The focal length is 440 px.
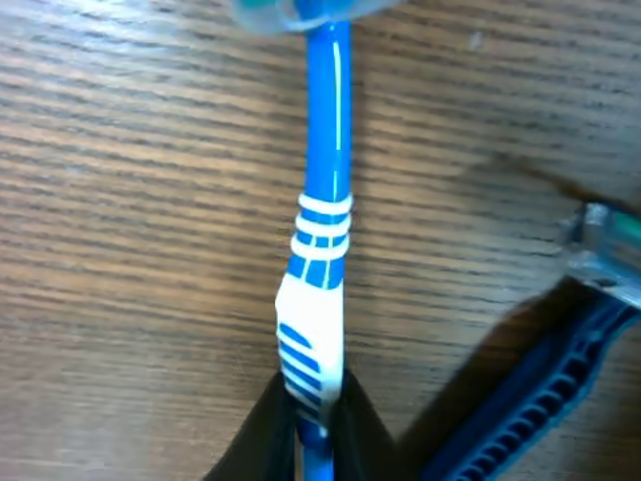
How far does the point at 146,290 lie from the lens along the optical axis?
0.277ft

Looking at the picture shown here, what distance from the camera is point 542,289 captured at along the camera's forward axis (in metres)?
0.083

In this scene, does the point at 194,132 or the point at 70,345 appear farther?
the point at 70,345

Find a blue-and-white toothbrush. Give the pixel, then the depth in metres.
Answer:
(327,229), 0.070 metres

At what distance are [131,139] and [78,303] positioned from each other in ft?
0.125

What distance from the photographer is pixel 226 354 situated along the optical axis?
9.3 centimetres

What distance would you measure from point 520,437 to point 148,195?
0.089m

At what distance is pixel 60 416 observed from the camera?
0.104 meters

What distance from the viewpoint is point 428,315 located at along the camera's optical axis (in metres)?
0.087

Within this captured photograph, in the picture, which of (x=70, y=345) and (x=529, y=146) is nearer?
(x=529, y=146)

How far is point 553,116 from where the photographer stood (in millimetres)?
67

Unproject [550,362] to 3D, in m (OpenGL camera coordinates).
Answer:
(0.046, -0.024, -0.085)

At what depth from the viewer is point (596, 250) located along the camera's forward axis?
68 mm

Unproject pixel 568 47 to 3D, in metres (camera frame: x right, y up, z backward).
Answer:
(0.036, 0.028, -0.062)

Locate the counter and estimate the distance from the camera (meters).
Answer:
(52, 201), 0.075 meters

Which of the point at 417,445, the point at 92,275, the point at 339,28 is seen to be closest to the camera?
the point at 339,28

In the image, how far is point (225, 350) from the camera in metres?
0.092

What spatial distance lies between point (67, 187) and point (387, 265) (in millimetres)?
58

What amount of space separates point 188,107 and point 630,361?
0.102 meters
